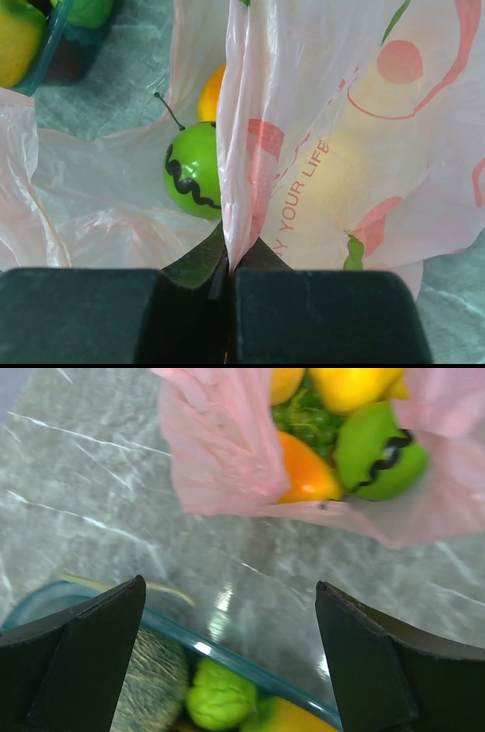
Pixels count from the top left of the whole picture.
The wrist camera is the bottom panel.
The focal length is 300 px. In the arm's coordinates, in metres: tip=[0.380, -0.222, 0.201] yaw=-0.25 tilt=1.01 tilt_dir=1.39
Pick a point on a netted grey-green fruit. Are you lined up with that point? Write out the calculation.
Netted grey-green fruit: pixel (152, 686)
Spot straight below the gripper: (258, 588)
Error right in the image ≈ -0.076 m
Error up in the image ≈ -0.079 m
Image right, in the arm's axes = (cos(yaw), sin(yaw)) = (cos(-0.25), sin(-0.25)) = (0.969, -0.247)
Image up, in the arm's axes = (-sin(yaw), cos(yaw)) = (0.247, 0.969)
Move = error right × image right + error up × image up = -0.076 × (0.969, -0.247) + (-0.079) × (0.247, 0.969) = (-0.093, -0.058) m
Goal = tip + move = (0.380, -0.222) + (-0.093, -0.058) = (0.287, -0.280) m
Length of the move = √((-0.093)² + (-0.058)²) = 0.110 m
Lined up (within 0.02 m)? 0.110 ≥ 0.02, so no
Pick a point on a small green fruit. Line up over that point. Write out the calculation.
Small green fruit: pixel (220, 698)
Spot straight below the gripper: (258, 588)
Error right in the image ≈ -0.027 m
Error up in the image ≈ -0.096 m
Image right, in the arm's axes = (cos(yaw), sin(yaw)) = (cos(-0.25), sin(-0.25)) = (0.969, -0.247)
Image up, in the arm's axes = (-sin(yaw), cos(yaw)) = (0.247, 0.969)
Move = error right × image right + error up × image up = -0.027 × (0.969, -0.247) + (-0.096) × (0.247, 0.969) = (-0.050, -0.086) m
Goal = tip + move = (0.380, -0.222) + (-0.050, -0.086) = (0.330, -0.308) m
Length of the move = √((-0.050)² + (-0.086)²) = 0.099 m
Already lined up (within 0.02 m)? 0.099 ≥ 0.02, so no
